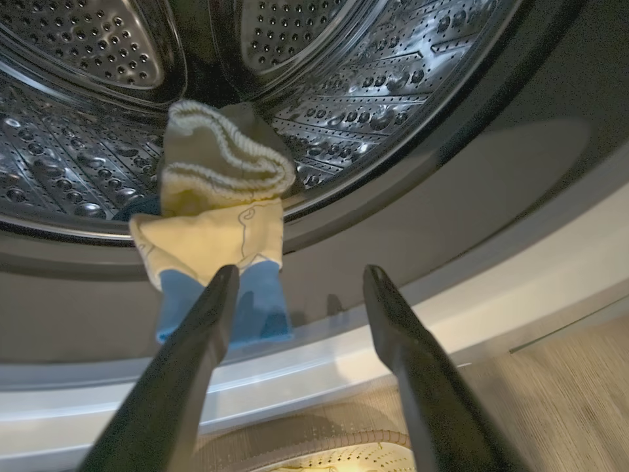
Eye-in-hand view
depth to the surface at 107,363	150 mm
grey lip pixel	16,315
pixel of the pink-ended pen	can't see any pink-ended pen
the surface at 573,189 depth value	114 mm
